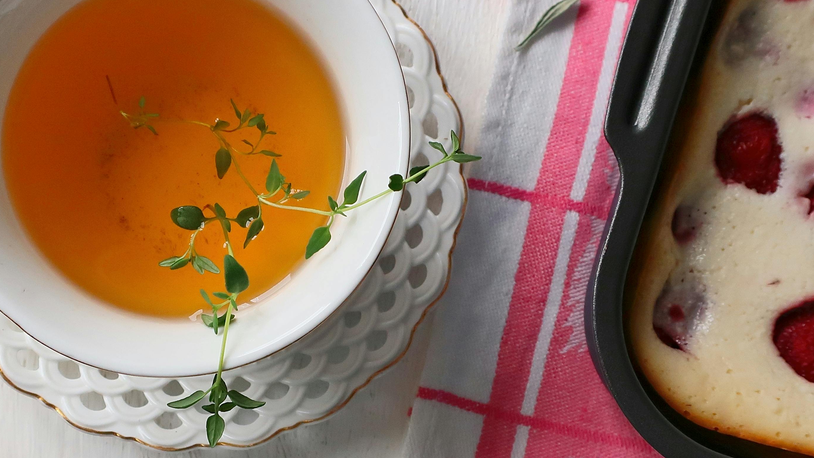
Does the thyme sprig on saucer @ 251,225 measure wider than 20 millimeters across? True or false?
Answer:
True
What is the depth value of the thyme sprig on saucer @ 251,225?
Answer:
244 millimeters
